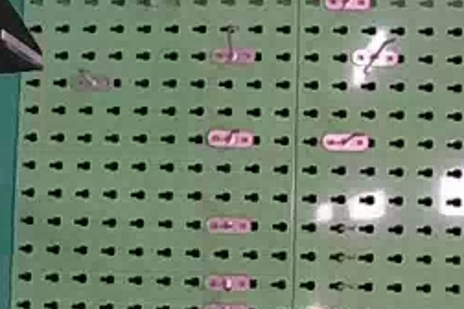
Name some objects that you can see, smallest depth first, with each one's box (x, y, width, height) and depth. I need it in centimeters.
pink pegboard hook: [322, 132, 48, 21]; 68.8 cm
pink pegboard hook: [208, 276, 44, 16]; 69.0 cm
pink pegboard hook: [212, 26, 44, 38]; 69.5 cm
pink pegboard hook: [352, 39, 49, 35]; 69.5 cm
pink pegboard hook: [208, 217, 48, 17]; 69.6 cm
pink pegboard hook: [208, 129, 48, 20]; 69.9 cm

